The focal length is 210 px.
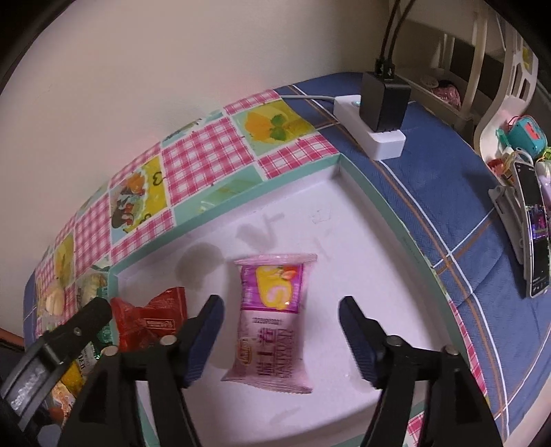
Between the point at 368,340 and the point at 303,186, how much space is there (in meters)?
0.171

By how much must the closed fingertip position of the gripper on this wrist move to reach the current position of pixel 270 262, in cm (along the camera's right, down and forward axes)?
(-0.8, -2.1, 3.1)

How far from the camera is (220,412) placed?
138 millimetres

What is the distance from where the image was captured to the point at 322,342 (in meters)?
0.153

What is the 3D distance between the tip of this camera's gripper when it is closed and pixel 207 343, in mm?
57

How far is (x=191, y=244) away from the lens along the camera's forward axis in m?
0.214

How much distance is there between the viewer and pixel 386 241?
17.5 centimetres

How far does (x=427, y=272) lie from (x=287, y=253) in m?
0.123

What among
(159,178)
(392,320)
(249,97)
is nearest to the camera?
(392,320)

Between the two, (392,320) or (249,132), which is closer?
(392,320)

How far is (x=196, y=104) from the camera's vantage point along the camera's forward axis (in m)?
0.293

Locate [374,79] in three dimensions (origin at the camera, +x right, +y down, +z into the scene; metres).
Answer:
(0.097, -0.165, 0.152)

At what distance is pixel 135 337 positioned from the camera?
13.0 cm

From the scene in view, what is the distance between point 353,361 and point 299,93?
1.318ft

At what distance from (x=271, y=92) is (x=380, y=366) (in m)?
0.401

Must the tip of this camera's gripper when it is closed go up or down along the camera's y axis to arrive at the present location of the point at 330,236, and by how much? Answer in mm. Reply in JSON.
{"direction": "up", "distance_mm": 41}

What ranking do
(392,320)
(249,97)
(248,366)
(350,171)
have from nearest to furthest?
(248,366), (392,320), (350,171), (249,97)

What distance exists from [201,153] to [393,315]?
0.309m

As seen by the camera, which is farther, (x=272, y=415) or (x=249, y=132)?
(x=249, y=132)

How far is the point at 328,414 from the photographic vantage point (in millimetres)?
126

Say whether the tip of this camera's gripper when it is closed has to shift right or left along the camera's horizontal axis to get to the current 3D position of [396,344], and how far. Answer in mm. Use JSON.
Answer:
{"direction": "right", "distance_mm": 46}

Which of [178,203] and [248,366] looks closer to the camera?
[248,366]

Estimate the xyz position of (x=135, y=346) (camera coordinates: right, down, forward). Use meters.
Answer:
(-0.119, 0.087, 0.130)

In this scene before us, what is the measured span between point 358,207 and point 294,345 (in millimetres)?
140

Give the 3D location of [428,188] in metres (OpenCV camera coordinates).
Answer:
(0.171, -0.060, 0.193)

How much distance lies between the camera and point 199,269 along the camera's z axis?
0.201 metres

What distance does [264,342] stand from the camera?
127 millimetres
